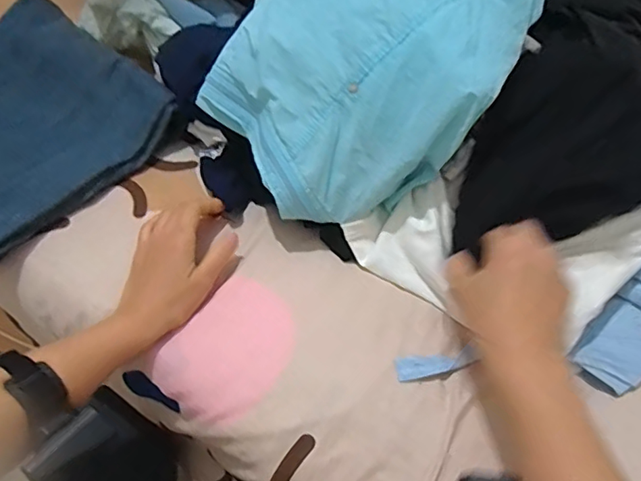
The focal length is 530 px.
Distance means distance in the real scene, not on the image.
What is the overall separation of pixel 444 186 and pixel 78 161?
37.8 centimetres

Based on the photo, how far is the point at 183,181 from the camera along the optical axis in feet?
1.94

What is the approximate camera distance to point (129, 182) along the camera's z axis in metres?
0.59

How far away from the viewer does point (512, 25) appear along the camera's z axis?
0.48m

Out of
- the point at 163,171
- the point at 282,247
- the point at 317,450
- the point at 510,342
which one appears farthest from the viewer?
the point at 163,171

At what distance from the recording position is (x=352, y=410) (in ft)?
1.43

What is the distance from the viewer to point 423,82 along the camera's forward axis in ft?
1.49

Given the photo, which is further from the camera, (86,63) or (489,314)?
(86,63)

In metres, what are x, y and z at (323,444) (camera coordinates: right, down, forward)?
(0.001, 0.169, 0.426)

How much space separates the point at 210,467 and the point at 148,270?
24.4 centimetres

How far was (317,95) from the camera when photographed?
0.48 meters

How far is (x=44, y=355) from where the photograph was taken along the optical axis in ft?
1.32

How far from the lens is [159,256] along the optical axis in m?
0.48

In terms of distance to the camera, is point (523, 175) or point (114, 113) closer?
point (523, 175)

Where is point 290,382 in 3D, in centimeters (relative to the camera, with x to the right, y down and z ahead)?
(-2.7, 12.3, 45.2)

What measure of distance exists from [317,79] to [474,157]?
0.15m

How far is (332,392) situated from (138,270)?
214mm

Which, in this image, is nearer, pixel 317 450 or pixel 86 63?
pixel 317 450

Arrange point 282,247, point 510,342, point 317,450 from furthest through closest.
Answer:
point 282,247, point 317,450, point 510,342

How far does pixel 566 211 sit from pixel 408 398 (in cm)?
19.1

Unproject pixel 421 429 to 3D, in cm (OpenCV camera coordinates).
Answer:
(8.0, 15.4, 42.8)

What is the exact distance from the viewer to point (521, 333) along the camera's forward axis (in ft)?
1.24

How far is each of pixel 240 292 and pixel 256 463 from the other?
6.16 inches
